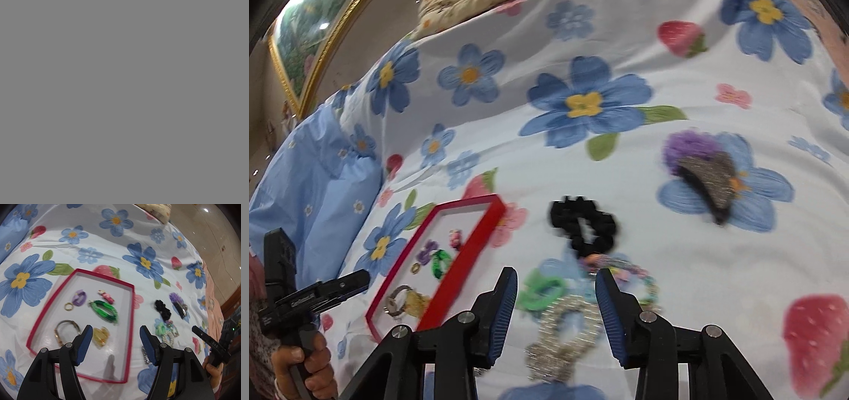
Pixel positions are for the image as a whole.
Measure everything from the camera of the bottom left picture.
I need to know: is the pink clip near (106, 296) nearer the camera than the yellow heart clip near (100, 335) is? nope
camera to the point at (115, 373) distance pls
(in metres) Maybe 0.157 m.
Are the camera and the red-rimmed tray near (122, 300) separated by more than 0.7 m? nope
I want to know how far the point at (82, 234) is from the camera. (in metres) It's roughly 0.350 m from the lens.
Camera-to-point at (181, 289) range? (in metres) Estimated at 0.563 m.
